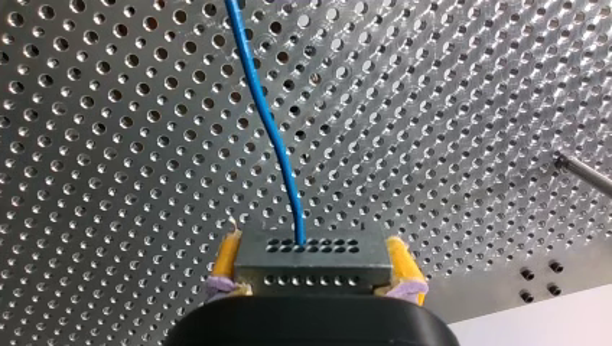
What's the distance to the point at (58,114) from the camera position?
approx. 300 mm
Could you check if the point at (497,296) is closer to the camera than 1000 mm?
yes
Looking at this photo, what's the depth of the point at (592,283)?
approx. 438 mm
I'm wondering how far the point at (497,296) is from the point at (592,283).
approx. 101 mm
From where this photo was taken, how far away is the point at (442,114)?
approx. 338 mm
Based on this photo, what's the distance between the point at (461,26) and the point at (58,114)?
approx. 288 mm
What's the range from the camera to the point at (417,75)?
approx. 320 mm
